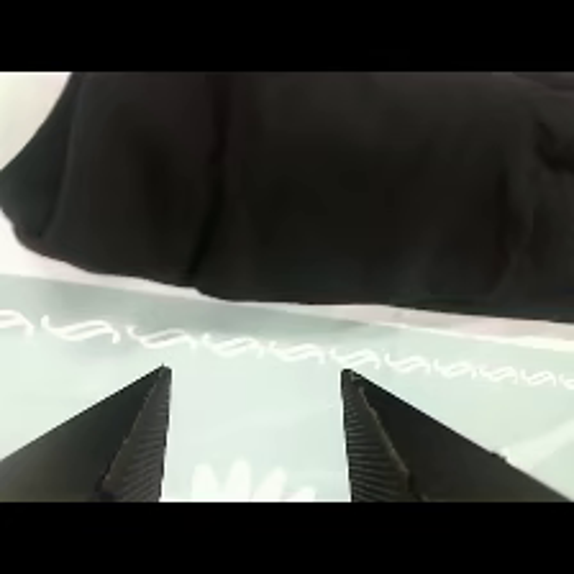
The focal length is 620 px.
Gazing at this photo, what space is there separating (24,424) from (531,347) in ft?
0.964

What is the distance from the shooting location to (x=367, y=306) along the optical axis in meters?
0.324

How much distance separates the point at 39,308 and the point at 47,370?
0.026 meters

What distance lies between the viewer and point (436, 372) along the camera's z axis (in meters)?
0.348

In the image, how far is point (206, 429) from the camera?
285mm

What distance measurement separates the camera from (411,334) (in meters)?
0.338

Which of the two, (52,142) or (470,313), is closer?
(52,142)

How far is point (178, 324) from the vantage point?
0.911 ft

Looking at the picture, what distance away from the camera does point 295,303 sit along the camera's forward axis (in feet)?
0.999

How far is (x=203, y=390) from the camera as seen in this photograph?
0.933 feet

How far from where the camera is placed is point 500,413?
37.2 cm

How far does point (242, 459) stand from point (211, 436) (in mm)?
21

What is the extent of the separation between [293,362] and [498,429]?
0.150 metres

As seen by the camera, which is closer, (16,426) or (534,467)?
(16,426)

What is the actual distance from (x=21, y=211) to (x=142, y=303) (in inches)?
2.46

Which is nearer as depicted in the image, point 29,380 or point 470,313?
point 29,380

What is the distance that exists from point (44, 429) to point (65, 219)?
8.7 cm

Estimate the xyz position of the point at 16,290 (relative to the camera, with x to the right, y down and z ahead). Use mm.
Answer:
(-101, -2, 247)

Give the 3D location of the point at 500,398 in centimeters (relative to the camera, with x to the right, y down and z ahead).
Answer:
(14.1, 6.1, 37.1)

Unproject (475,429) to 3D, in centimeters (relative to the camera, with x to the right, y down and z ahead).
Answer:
(12.2, 7.8, 36.3)

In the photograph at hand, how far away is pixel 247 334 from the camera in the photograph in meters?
0.294
